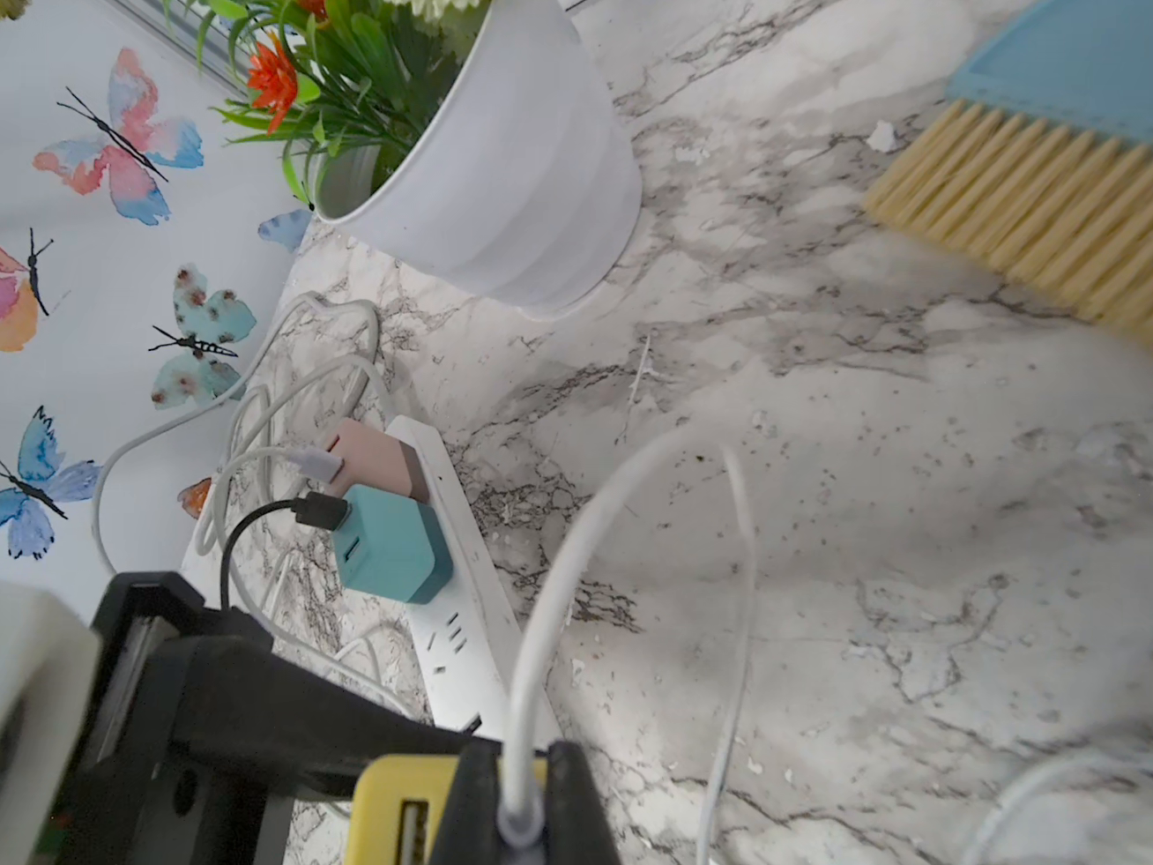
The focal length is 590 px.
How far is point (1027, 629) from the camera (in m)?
0.145
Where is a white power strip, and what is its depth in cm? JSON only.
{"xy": [462, 628], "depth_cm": 25.2}
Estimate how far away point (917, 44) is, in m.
0.213
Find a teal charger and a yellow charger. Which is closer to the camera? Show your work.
Teal charger: pixel (391, 550), depth ≈ 24.8 cm
Yellow charger: pixel (404, 786), depth ≈ 9.0 cm
Compare the depths: 9.0 < 24.8
Closer to the camera: yellow charger
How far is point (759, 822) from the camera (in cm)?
17.3
